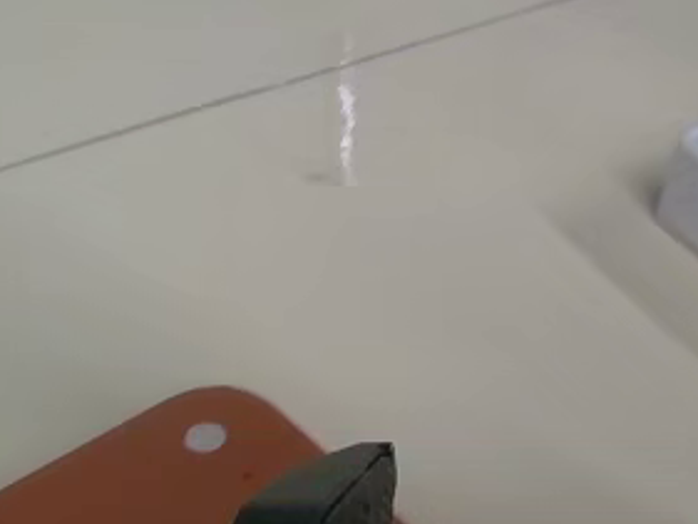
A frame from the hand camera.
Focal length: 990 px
The range from the camera to point <535, 16> is 11.2 inches.
From the viewpoint of this photo, point <589, 314> is 7.4 inches away.
The camera sees point <349, 522> at a depth of 3.2 inches.
The z-distance from the camera to point <319, 475> is 3.7 inches.
